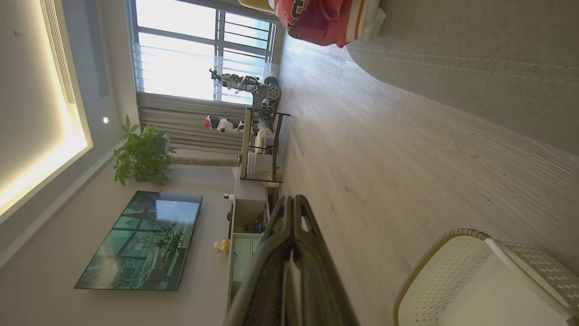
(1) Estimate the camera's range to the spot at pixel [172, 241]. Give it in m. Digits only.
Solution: 2.51
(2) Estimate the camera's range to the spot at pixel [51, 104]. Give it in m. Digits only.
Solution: 2.68
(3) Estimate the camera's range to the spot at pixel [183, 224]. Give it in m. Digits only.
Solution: 2.70
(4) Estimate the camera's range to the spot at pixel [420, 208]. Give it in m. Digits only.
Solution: 0.64
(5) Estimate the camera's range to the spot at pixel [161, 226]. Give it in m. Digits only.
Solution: 2.65
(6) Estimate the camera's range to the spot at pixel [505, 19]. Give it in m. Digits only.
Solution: 0.18
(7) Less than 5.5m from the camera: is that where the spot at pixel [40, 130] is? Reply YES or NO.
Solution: YES
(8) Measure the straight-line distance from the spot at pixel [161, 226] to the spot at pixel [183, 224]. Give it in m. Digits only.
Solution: 0.24
